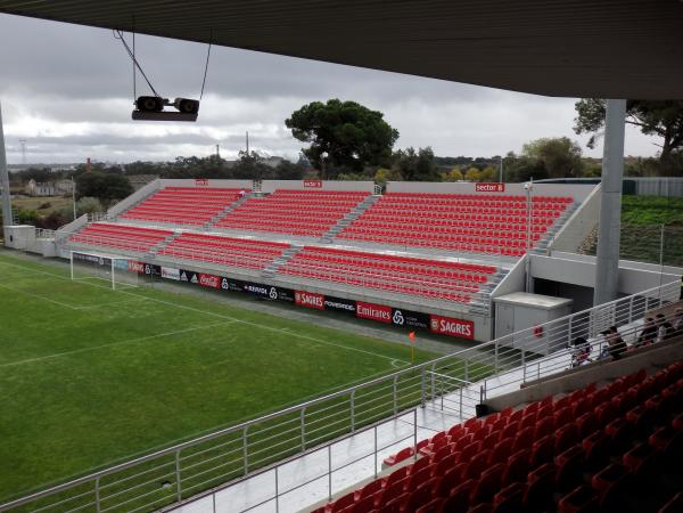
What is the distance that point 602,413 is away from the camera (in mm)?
7391

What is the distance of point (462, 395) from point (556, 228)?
1309 cm

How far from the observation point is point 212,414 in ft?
42.2

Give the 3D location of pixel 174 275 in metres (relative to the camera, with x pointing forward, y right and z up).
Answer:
(29.66, -7.89, -0.89)

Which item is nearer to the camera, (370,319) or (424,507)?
(424,507)

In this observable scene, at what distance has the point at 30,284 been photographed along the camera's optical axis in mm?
28094

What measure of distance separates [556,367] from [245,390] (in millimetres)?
6769

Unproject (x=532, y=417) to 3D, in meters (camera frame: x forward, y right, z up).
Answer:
(7.90, 2.40, -2.03)

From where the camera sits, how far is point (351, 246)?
28016 millimetres

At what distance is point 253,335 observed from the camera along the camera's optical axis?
63.2 ft

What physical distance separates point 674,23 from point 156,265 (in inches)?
1077

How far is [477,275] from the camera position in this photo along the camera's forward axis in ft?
70.4

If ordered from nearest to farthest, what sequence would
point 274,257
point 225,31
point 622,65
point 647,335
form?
point 225,31, point 622,65, point 647,335, point 274,257

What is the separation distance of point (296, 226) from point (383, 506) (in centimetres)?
2640

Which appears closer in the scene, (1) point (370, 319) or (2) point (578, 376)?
(2) point (578, 376)

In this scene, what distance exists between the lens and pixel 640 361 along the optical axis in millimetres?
9750

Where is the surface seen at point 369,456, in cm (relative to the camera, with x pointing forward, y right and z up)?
(962, 43, -307)

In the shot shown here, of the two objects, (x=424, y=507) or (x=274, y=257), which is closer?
(x=424, y=507)

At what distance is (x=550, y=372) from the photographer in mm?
12281

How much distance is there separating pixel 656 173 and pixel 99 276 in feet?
103

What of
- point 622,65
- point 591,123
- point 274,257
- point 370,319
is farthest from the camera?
point 591,123

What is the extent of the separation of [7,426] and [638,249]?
1728 centimetres

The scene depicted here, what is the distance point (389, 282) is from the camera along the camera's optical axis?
22266mm
